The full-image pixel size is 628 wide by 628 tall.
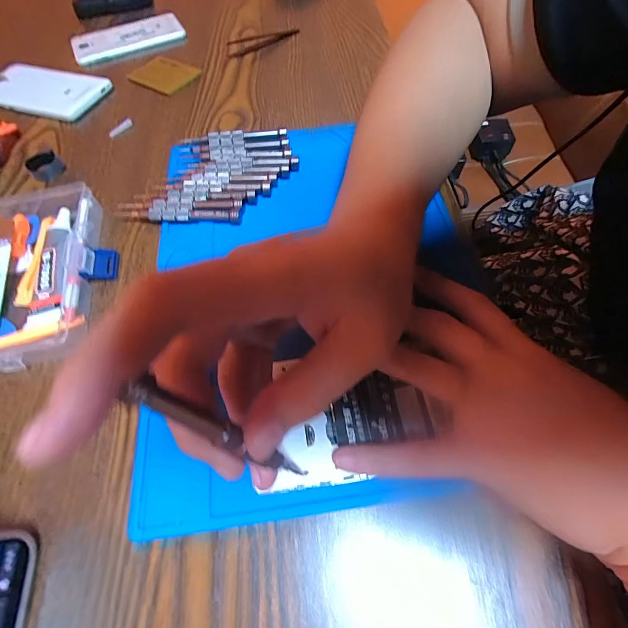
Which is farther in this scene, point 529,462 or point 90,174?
point 90,174

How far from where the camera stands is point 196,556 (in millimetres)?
162

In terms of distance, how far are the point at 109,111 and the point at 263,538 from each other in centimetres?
44.2

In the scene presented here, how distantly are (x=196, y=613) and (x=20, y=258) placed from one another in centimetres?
27.5

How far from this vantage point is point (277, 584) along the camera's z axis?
0.16 metres

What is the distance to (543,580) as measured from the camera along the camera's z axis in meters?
0.15

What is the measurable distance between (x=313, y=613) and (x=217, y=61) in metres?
0.52

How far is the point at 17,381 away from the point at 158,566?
0.495 ft

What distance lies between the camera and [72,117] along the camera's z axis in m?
0.36

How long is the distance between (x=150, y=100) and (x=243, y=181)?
200 millimetres

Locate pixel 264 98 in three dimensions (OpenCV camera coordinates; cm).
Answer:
(-5.4, -23.5, 36.1)

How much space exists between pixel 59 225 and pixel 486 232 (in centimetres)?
60.9

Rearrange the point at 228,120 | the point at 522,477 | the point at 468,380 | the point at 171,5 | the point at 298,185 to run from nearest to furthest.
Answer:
1. the point at 522,477
2. the point at 468,380
3. the point at 298,185
4. the point at 228,120
5. the point at 171,5

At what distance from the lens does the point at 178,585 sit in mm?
158

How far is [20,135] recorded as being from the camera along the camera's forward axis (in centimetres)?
35.5

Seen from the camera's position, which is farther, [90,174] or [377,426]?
[90,174]

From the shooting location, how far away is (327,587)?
15.6 centimetres

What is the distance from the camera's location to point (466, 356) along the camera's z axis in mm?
174

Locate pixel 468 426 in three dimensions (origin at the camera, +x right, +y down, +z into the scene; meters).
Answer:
(0.073, 0.053, 0.156)

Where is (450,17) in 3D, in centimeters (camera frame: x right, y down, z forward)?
(10.3, -22.4, 25.1)

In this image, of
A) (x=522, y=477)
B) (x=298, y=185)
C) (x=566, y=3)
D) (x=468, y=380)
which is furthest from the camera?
(x=298, y=185)

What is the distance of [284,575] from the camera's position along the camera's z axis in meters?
0.16

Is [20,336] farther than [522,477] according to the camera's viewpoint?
Yes
